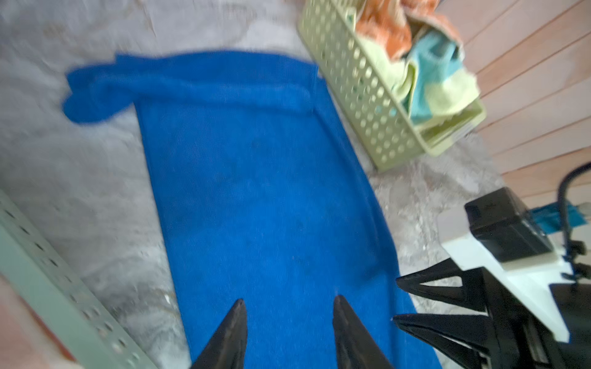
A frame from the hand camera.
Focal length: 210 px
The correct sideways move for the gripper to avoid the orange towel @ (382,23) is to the left.
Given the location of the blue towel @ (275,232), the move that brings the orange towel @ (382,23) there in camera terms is 170 millimeters left, 304 millimeters down and 101 millimeters back.
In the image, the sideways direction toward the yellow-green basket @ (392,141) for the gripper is right.
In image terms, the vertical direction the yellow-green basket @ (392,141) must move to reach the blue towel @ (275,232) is down.
